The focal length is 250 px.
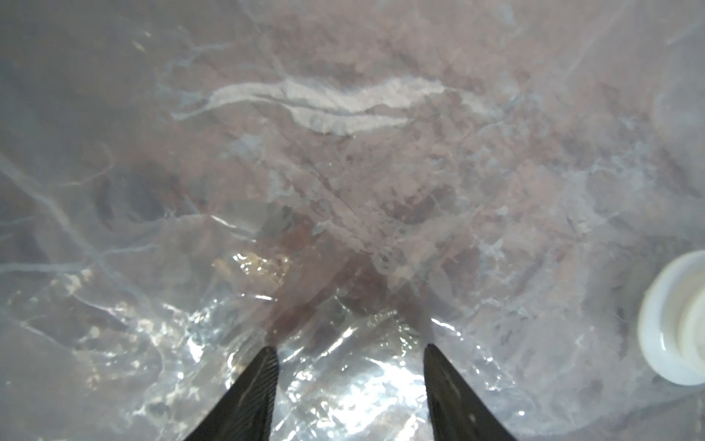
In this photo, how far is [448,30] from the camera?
9.3cm

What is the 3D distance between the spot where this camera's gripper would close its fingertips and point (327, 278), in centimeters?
3.0

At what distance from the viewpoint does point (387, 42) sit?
91 mm

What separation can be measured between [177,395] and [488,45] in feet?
0.571

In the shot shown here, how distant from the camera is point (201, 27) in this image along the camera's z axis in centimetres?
8.5

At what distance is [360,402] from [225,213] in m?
0.089

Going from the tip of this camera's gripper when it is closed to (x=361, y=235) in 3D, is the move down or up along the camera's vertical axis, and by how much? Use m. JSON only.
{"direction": "up", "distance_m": 0.044}

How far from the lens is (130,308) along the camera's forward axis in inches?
3.57

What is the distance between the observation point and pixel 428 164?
0.096 m

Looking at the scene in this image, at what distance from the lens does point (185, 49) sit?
0.279ft

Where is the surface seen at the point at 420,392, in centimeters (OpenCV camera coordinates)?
(2.9, 6.9, 10.4)

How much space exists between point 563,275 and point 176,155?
16.1 centimetres

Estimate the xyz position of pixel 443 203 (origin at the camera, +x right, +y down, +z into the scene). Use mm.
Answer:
(37, -5, 98)

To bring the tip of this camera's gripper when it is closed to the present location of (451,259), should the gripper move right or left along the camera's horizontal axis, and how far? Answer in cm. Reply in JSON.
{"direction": "right", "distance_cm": 4.1}

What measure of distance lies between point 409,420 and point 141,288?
0.385 feet

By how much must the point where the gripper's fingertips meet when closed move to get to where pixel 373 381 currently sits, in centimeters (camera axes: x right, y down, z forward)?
(0.9, 1.3, 0.6)

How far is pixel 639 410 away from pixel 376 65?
0.187 meters

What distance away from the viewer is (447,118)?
9.6 centimetres

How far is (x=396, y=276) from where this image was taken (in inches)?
3.90

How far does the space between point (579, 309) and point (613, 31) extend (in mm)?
108

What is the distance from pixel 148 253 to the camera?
90 millimetres

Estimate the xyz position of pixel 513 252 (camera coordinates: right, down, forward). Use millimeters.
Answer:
(68, 13, 103)
